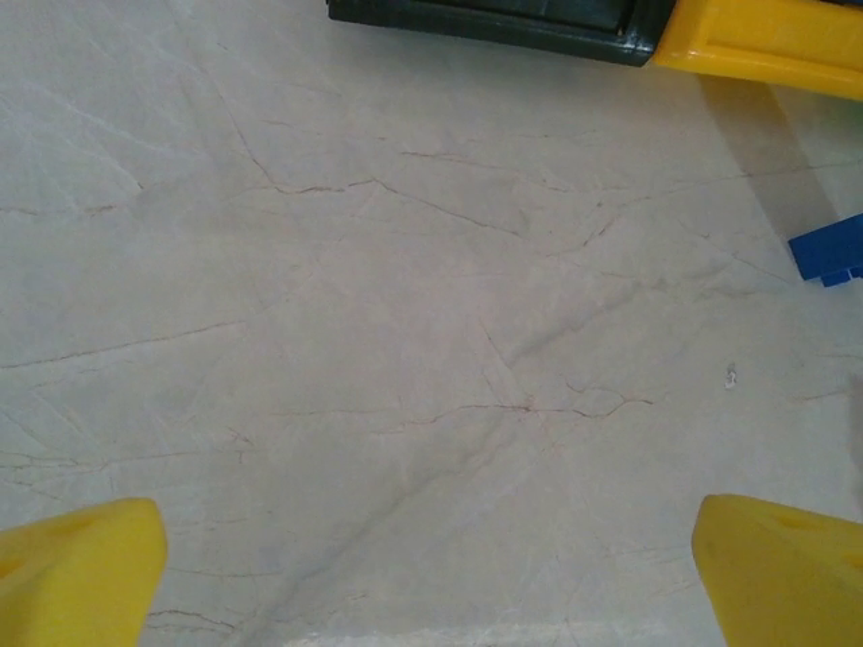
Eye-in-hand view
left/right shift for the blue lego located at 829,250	Right by 16.5 centimetres.
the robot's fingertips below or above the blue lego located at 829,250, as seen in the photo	Below.
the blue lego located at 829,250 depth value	21.4 centimetres.
